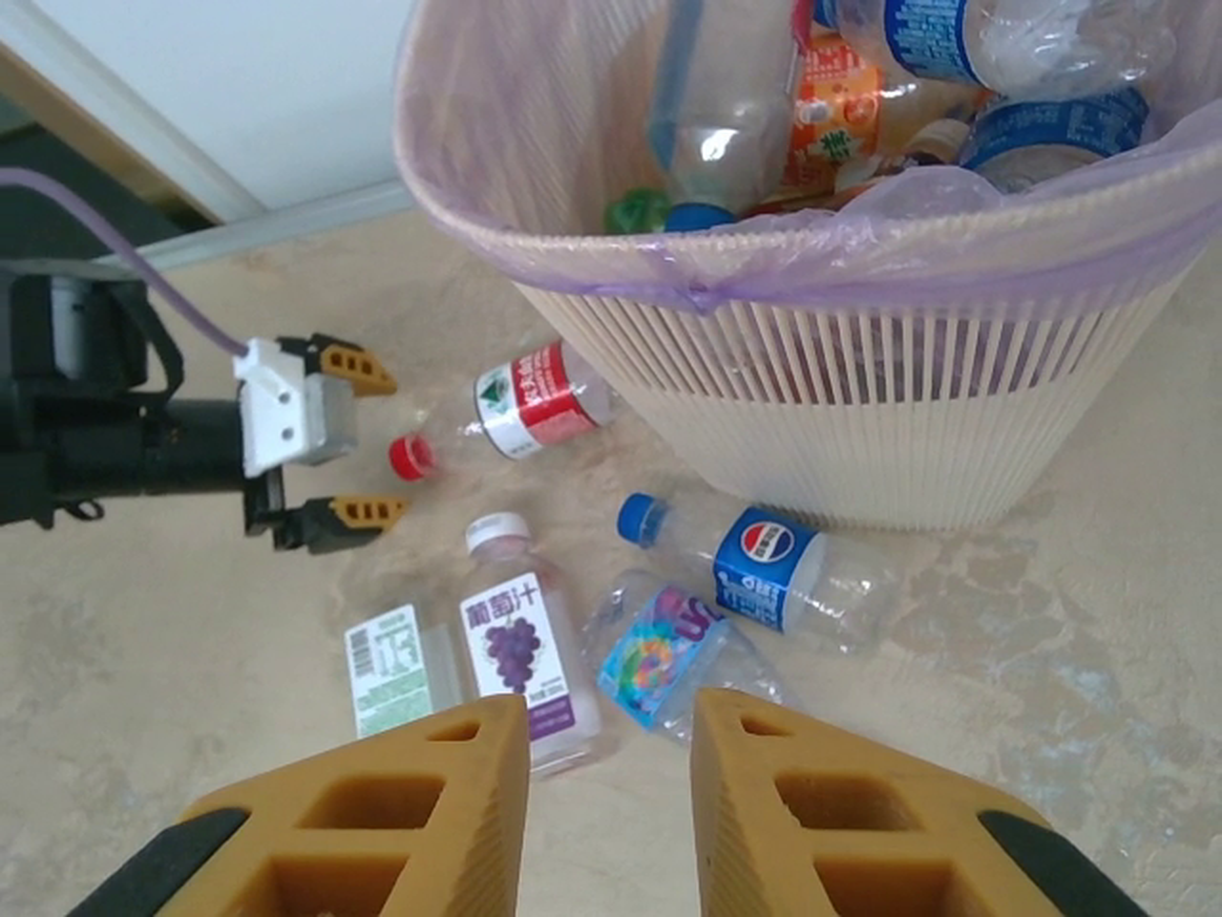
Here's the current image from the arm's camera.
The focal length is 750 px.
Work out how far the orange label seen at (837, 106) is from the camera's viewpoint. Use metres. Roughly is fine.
0.34
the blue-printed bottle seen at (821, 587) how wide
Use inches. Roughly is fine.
2
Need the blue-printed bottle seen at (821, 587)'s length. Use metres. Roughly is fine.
0.16
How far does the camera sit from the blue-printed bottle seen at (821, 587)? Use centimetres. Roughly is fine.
37
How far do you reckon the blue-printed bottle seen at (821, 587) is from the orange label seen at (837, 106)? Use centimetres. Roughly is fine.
23
